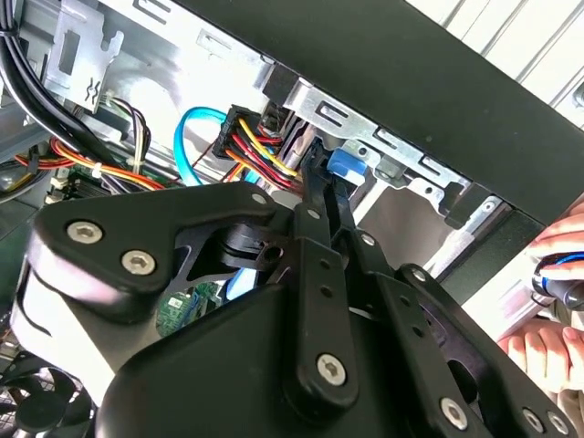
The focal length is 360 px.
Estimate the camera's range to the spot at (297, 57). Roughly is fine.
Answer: 12 centimeters.
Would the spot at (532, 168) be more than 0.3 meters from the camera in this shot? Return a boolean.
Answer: False
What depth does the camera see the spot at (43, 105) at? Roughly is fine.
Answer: 18 centimeters.
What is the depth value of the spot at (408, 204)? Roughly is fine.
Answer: 25 centimeters.
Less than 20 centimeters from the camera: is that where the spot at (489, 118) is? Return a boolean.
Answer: True
